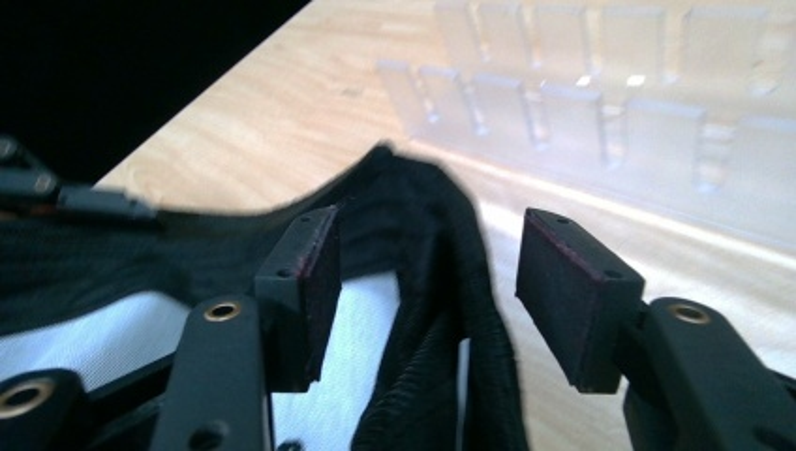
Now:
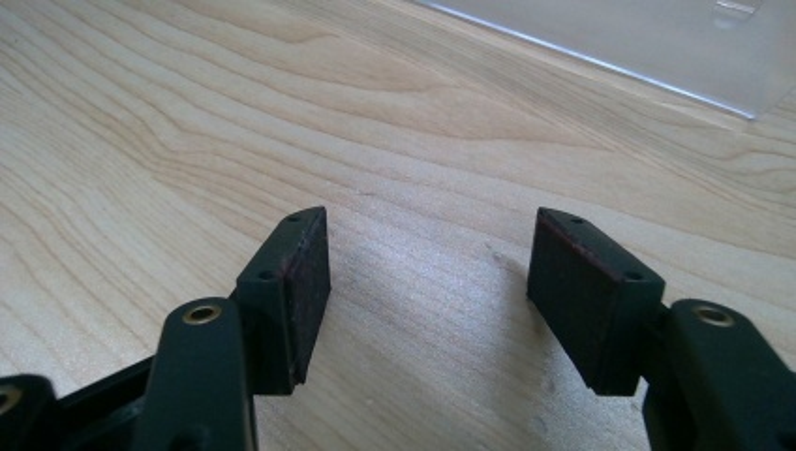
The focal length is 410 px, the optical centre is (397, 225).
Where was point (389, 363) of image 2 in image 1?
out of view
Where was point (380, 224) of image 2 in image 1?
hidden
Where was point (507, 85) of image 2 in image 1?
[740, 288]
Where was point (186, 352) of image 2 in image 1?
on the gripper
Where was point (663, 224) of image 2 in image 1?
out of view
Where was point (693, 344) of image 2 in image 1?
on the gripper
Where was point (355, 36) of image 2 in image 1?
hidden
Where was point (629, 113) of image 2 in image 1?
out of view
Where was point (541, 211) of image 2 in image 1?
on the gripper
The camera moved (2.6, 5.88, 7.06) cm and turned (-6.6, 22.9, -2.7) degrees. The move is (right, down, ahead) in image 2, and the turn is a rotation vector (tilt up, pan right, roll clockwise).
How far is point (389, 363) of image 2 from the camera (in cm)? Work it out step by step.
In image 1: out of view, so can't triangulate
Depth by eye ≈ 9.9 cm
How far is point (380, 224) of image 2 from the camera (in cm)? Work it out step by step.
In image 1: hidden, so can't triangulate
Depth by eye ≈ 11.8 cm
